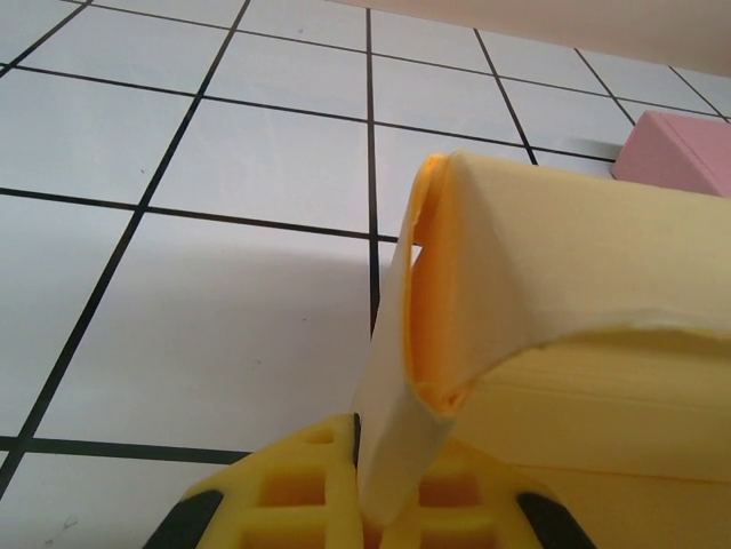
Which side should I shove the pink paper box at column 671, row 151 from, left or right, so it slides out of the frame across the more distant side edge? Answer: right
Which way, right or left, should you tell someone standing in front of the camera and facing it to turn so the yellow paper box at column 554, row 328 is straight ahead? Answer: left
Which half, top or bottom, does the pink paper box at column 671, row 151 occupy after the frame is given a three-quarter turn clockwise? Answer: top
